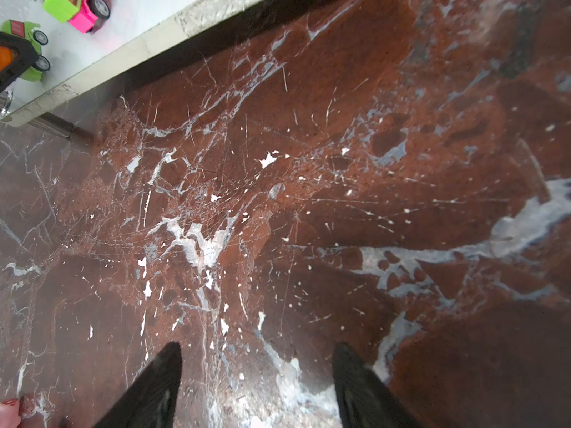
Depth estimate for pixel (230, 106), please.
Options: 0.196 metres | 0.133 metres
0.196 metres
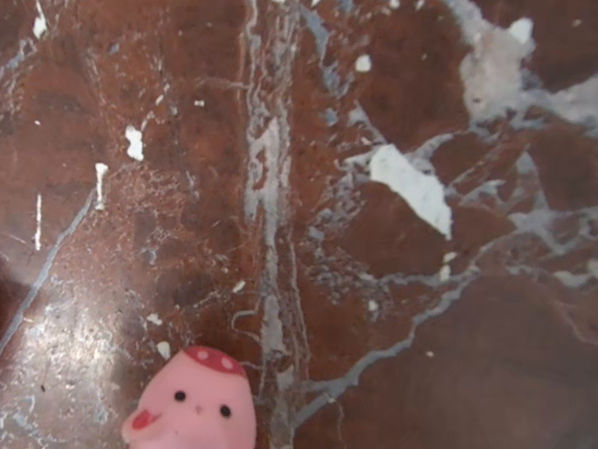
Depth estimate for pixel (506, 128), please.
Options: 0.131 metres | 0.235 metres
0.131 metres
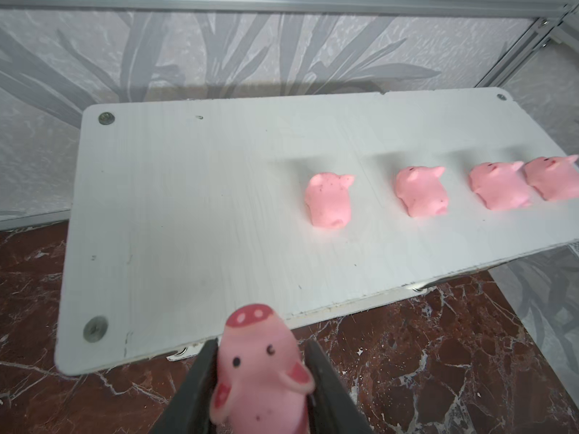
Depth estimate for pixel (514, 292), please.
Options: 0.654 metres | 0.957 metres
0.654 metres
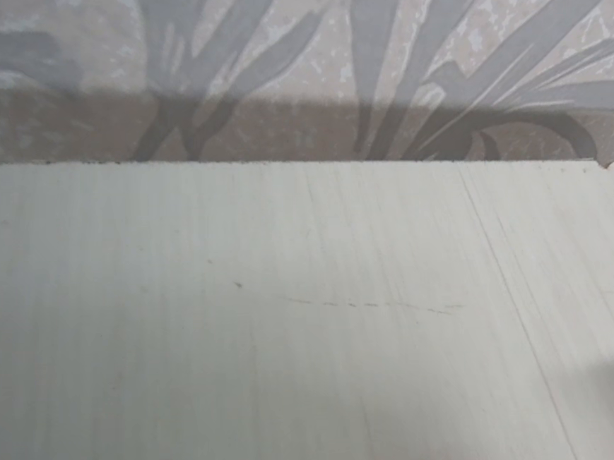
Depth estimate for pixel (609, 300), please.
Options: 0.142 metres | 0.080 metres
0.142 metres
